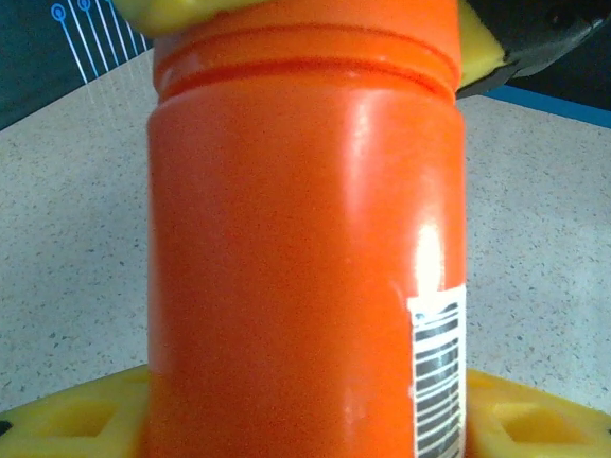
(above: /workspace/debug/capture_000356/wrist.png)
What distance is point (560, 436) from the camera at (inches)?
approx. 2.4in
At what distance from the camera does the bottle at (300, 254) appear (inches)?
approx. 1.9in
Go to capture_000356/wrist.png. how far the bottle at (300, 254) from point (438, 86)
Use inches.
approx. 1.2in
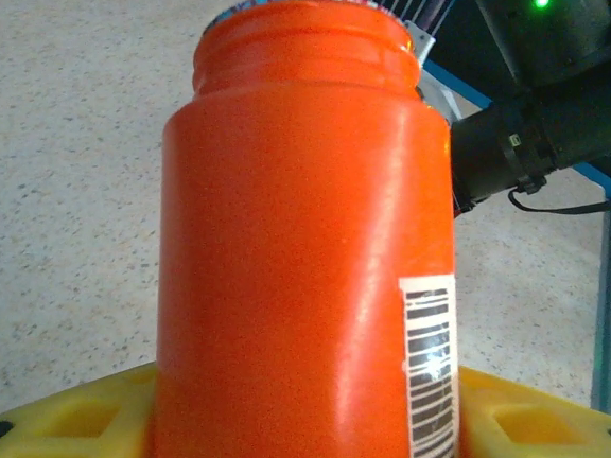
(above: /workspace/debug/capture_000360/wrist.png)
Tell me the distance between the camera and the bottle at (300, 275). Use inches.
approx. 2.1in
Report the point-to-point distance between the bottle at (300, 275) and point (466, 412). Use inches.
approx. 1.4in
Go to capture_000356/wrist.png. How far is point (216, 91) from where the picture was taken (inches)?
approx. 1.9in
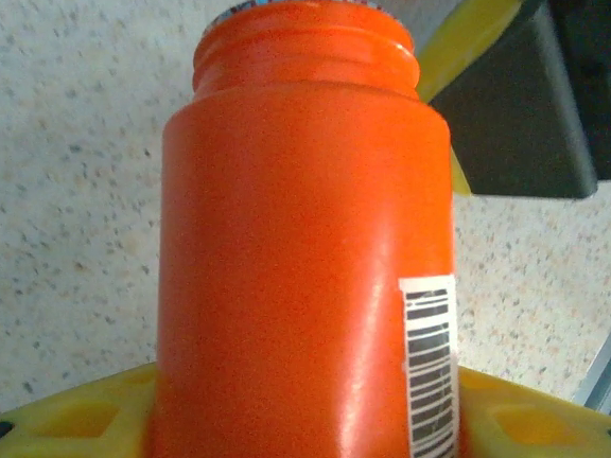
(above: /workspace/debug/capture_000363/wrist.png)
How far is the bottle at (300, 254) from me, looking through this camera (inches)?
approx. 2.1in
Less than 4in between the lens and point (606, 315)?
no
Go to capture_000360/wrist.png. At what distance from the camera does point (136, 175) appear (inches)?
approx. 12.8in
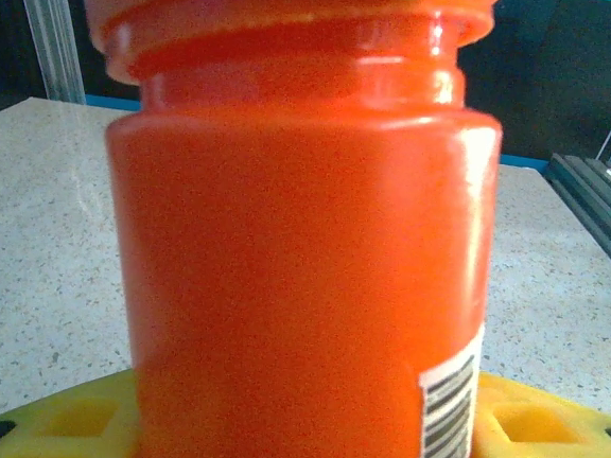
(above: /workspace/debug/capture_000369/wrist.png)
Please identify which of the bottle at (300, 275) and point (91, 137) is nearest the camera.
the bottle at (300, 275)
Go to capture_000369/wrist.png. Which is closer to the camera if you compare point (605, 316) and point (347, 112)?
point (347, 112)
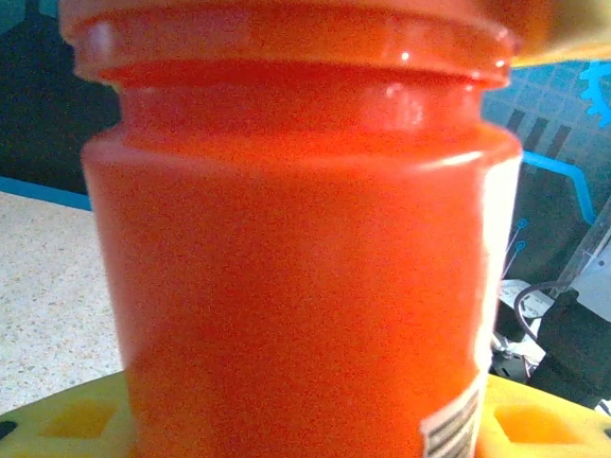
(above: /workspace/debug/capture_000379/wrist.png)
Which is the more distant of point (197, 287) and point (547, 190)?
point (547, 190)
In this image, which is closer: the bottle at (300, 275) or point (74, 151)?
the bottle at (300, 275)
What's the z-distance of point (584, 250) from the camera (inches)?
approx. 29.1in
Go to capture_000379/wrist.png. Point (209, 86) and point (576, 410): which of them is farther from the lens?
point (576, 410)
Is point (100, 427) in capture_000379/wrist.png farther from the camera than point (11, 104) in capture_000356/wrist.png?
no
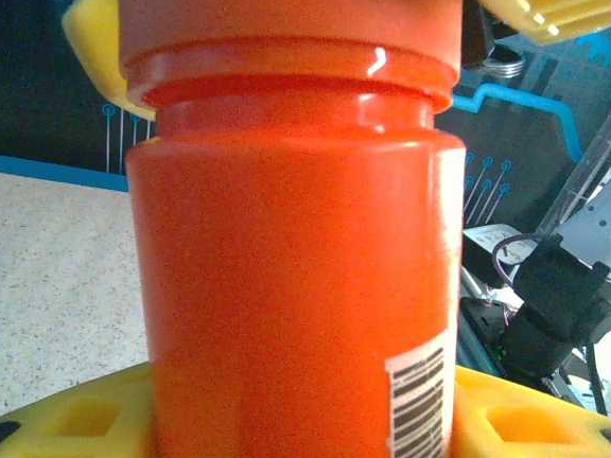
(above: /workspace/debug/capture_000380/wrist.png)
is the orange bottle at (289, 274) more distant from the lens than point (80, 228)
no
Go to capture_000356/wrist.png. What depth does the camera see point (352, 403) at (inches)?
approx. 1.9in
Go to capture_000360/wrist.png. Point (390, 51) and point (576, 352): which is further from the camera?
point (576, 352)
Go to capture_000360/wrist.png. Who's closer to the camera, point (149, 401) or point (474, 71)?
point (149, 401)
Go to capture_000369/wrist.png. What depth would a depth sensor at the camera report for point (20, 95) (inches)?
approx. 21.8in
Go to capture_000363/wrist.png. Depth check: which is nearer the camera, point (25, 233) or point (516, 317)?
point (25, 233)
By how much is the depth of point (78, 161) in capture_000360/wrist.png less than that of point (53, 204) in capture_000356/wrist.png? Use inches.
2.3in
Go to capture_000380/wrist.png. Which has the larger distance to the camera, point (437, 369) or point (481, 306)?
point (481, 306)
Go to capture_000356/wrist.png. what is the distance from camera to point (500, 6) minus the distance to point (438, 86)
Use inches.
approx. 1.3in
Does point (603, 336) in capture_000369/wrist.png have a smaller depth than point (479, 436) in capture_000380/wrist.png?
no
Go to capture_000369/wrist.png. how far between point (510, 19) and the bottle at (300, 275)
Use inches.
approx. 23.4in
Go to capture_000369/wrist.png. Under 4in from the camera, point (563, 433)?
yes
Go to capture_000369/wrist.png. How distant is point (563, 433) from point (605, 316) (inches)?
approx. 12.7in
